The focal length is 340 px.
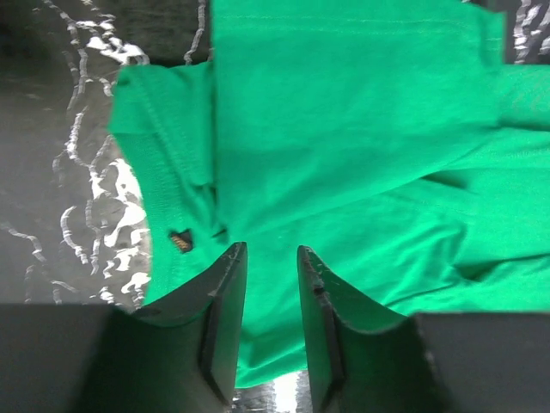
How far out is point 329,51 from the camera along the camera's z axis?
19.1cm

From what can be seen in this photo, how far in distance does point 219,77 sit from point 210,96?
0.013 metres

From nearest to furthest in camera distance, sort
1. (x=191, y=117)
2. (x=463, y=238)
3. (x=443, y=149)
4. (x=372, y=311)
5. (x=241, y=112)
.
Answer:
(x=372, y=311) < (x=191, y=117) < (x=241, y=112) < (x=443, y=149) < (x=463, y=238)

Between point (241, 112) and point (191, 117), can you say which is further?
point (241, 112)

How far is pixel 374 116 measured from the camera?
0.210 m

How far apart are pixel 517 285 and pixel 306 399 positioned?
0.214 meters

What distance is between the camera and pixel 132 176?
203 mm

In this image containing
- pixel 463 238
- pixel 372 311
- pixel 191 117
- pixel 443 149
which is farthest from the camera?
pixel 463 238

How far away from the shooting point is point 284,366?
0.867 ft

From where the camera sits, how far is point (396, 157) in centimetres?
21.5

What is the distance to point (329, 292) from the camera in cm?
9.0

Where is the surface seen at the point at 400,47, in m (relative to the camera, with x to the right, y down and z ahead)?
(0.074, -0.096, 0.198)

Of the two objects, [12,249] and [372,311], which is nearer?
[372,311]

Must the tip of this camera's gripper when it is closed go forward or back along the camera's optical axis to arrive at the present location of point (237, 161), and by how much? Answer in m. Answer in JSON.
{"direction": "forward", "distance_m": 0.041}

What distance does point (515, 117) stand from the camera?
0.751 feet

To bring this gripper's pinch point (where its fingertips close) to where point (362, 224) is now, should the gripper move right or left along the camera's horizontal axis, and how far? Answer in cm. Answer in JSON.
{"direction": "right", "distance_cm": 6.2}

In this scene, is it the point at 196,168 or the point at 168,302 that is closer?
the point at 168,302

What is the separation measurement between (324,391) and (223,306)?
30 mm

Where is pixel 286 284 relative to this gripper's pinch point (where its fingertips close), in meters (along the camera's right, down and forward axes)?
(0.009, 0.035, 0.095)

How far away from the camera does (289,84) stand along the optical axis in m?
0.193

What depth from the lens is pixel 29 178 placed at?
0.194 metres

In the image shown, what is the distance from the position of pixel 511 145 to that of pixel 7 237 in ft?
1.102

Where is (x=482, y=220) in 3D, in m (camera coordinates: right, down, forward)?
(0.160, 0.009, 0.258)

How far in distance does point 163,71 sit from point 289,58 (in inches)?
2.72

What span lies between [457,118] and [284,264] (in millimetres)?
153

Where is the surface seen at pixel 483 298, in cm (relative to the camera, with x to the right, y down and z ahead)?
(18.0, 7.8, 28.9)

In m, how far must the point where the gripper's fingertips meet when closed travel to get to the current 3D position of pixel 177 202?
0.086
